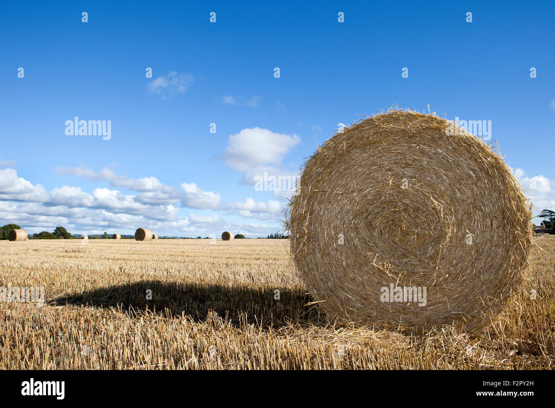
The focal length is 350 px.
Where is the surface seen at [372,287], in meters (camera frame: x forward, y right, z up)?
(4.57, 1.25, -1.11)

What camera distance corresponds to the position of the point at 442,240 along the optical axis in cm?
423

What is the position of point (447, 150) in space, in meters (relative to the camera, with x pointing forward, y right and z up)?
(4.28, 2.11, 0.66)

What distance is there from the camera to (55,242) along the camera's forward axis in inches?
1083

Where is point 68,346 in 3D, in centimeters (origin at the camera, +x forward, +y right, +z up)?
(359, -217, -148)

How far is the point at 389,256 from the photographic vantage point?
4488 millimetres

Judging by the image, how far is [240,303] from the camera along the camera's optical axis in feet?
18.1

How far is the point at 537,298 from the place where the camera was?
535cm

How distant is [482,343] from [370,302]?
4.48ft

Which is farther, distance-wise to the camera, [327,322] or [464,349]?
[327,322]

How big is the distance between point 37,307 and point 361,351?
5.13m

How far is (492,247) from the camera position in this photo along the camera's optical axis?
4141 mm

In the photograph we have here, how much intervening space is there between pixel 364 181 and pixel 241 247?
53.1 feet

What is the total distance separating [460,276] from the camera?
427 centimetres

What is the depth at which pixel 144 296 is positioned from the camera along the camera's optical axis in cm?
624

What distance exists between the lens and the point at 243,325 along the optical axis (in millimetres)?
4457

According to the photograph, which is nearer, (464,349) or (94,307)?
(464,349)

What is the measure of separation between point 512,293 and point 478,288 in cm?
35

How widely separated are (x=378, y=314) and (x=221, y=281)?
3.91 meters

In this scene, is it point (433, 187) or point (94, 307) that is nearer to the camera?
point (433, 187)

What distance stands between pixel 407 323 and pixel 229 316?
2450mm
